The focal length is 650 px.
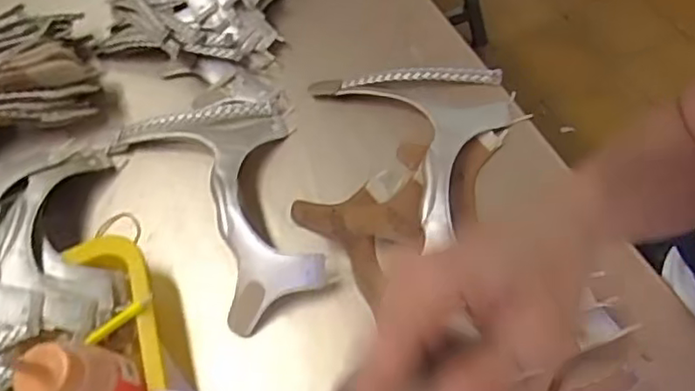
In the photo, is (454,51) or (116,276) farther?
(454,51)

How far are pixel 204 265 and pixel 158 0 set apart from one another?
1.025ft

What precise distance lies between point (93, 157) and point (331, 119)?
0.740 feet

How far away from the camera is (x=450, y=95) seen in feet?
1.933

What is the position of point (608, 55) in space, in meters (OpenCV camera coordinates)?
(0.679, -0.363, 1.612)

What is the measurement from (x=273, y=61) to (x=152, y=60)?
0.136 m

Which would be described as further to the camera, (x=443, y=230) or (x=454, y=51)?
(x=454, y=51)

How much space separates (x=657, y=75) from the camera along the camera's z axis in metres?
1.403

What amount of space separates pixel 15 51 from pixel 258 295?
350mm

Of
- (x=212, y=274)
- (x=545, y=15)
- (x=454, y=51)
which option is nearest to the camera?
(x=212, y=274)

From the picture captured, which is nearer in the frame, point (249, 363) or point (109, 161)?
point (249, 363)

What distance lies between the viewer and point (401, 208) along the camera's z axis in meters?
0.527

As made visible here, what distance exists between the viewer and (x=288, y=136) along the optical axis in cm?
60.6

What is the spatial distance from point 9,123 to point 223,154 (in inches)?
9.03

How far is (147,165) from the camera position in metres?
0.623

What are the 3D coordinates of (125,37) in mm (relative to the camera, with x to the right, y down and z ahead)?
(-237, -170, 701)

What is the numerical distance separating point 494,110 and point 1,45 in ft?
1.548

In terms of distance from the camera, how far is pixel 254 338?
1.697 feet

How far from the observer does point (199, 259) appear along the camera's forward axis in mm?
560

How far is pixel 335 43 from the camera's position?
647 millimetres

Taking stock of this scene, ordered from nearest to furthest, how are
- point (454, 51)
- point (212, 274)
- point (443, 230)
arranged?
point (443, 230)
point (212, 274)
point (454, 51)

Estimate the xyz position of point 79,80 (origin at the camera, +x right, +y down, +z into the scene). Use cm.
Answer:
(-26.0, -11.3, 64.2)

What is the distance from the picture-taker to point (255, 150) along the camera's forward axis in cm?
59.9
